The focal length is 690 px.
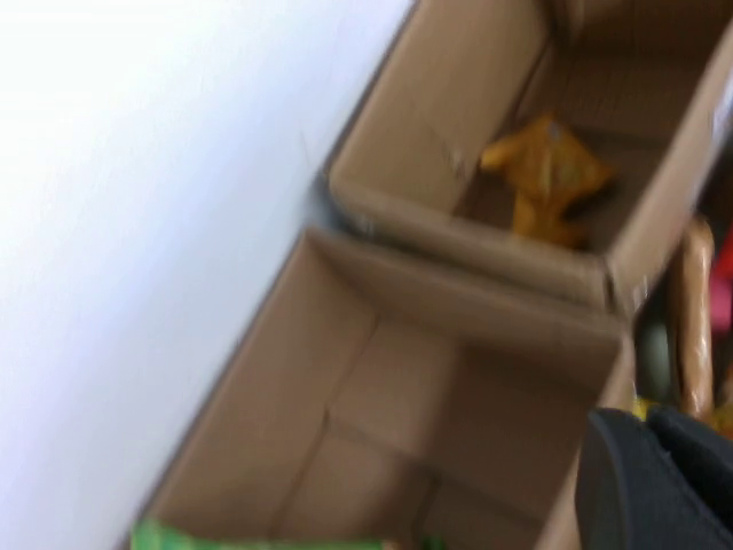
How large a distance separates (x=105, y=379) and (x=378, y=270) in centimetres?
17.5

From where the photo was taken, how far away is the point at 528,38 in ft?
1.87

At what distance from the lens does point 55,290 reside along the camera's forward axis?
338mm

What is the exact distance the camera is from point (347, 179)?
431 millimetres

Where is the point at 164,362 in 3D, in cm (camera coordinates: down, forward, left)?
(4.7, 41.7, 11.9)

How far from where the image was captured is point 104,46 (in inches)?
12.08

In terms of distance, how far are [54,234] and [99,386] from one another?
0.10 metres

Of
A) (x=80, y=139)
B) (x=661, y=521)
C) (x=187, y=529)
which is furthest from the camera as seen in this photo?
(x=187, y=529)

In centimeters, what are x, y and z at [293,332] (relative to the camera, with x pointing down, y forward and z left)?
(3.3, 47.2, 4.7)

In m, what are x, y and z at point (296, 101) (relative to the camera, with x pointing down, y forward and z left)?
(-0.111, 0.421, 0.040)

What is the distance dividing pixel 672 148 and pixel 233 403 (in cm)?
29.4

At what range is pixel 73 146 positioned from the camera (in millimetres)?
314

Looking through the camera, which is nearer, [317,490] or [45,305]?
[45,305]

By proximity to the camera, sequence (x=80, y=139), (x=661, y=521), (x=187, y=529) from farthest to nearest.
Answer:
(x=187, y=529)
(x=80, y=139)
(x=661, y=521)

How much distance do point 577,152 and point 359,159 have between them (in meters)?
0.20

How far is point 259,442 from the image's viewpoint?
0.47m

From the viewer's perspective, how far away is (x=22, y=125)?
29.2 centimetres

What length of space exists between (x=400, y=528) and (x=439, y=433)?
0.227 ft

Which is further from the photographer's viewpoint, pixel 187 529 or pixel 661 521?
pixel 187 529

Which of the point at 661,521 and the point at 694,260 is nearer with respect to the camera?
the point at 661,521

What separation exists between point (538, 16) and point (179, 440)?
434 millimetres

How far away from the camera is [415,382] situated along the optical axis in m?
0.51

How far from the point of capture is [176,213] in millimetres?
380
